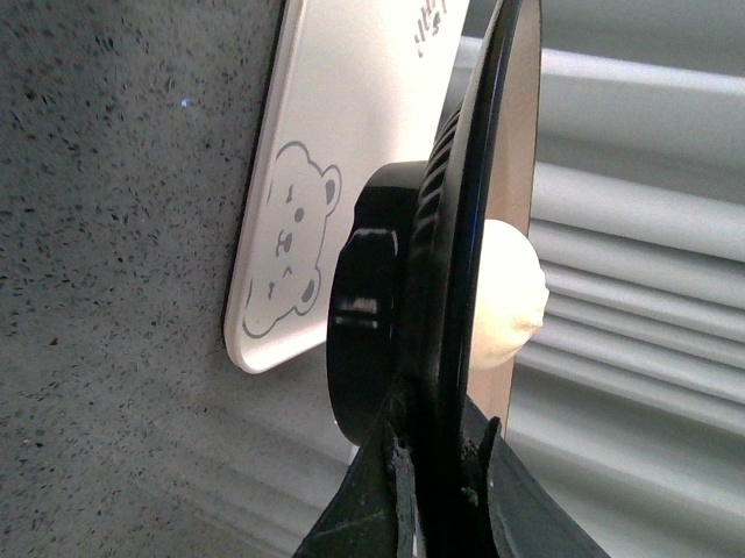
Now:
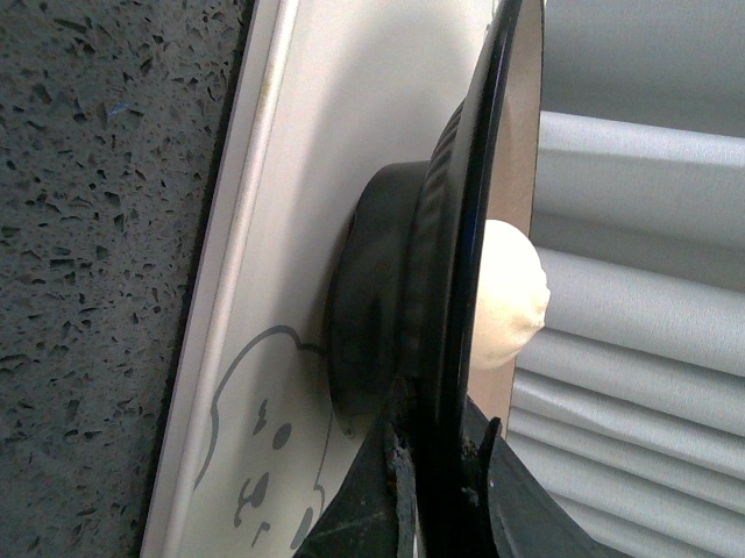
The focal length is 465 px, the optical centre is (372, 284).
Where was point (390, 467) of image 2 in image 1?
on the gripper
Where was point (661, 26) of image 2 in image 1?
out of view
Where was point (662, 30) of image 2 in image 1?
out of view
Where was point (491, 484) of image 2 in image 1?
on the gripper
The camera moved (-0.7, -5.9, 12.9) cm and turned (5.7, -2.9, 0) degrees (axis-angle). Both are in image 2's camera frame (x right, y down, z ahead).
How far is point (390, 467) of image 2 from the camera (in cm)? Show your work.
Match in image 1: it moves with the camera, so can't triangulate
Depth by eye ≈ 6.9 cm
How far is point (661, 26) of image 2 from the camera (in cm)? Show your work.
Match in image 1: out of view, so can't triangulate
Depth by eye ≈ 35.2 cm
